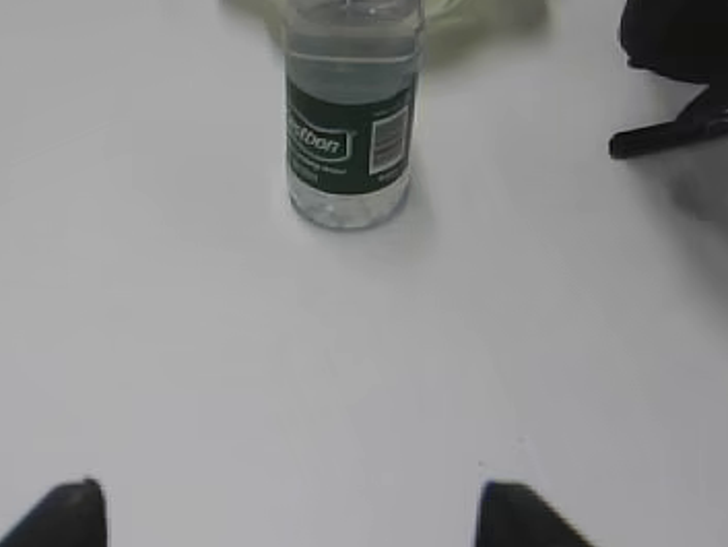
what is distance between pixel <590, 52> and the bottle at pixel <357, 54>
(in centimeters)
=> Roughly 21.5 centimeters.
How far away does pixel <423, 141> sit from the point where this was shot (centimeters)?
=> About 52.3 centimeters from the camera.
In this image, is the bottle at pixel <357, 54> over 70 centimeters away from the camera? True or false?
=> False
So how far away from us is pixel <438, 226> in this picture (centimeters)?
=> I'd estimate 48.3 centimeters.
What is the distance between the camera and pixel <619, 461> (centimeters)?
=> Looks like 40.3 centimeters.
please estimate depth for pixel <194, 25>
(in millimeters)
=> About 581 millimeters.
